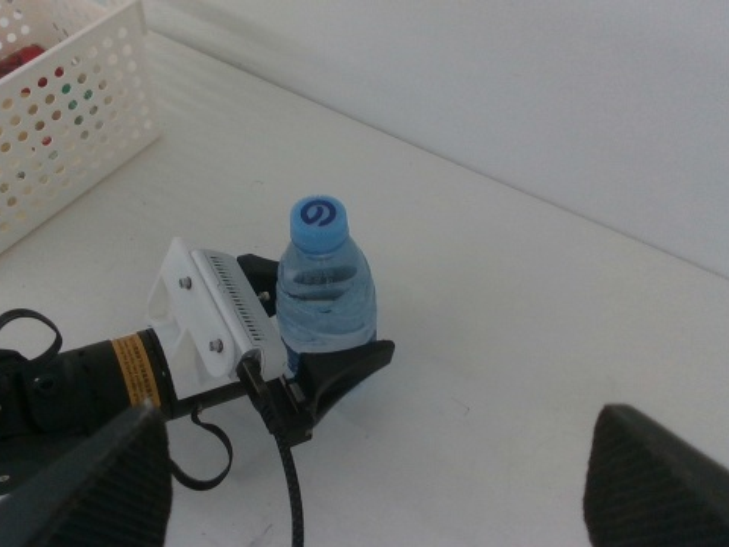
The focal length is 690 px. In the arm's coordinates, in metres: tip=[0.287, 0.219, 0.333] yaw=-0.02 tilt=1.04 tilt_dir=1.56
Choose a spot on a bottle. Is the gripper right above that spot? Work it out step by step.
Bottle: pixel (322, 281)
Going straight down, the gripper lands: below the image
Gap right in the image ≈ -0.021 m
Gap up in the image ≈ 0.193 m
Image right, in the arm's axes = (cos(yaw), sin(yaw)) = (cos(-0.02), sin(-0.02)) = (1.000, -0.020)
Image up, in the arm's axes = (-sin(yaw), cos(yaw)) = (0.020, 1.000)
Move = gap right * image right + gap up * image up = -0.021 * (1.000, -0.020) + 0.193 * (0.020, 1.000) = (-0.017, 0.193) m
Target = tip + move = (0.287, 0.219) + (-0.017, 0.193) = (0.270, 0.412) m
Length of the move = sqrt((-0.017)^2 + 0.193^2) = 0.194 m
Lined up (within 0.02 m)? 0.194 >= 0.02, so no
